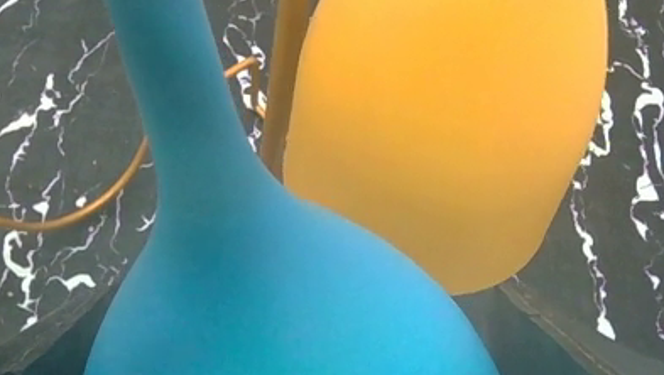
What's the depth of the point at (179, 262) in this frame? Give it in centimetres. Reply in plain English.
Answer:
Close to 8.8 cm.
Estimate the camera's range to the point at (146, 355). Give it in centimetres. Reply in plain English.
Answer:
About 9.1 cm from the camera.
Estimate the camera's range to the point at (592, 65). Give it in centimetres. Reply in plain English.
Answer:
Estimated at 16.8 cm.
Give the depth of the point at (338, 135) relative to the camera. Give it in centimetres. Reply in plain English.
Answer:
Close to 17.5 cm.
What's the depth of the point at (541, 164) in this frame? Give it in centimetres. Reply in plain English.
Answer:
It's 17.5 cm away.
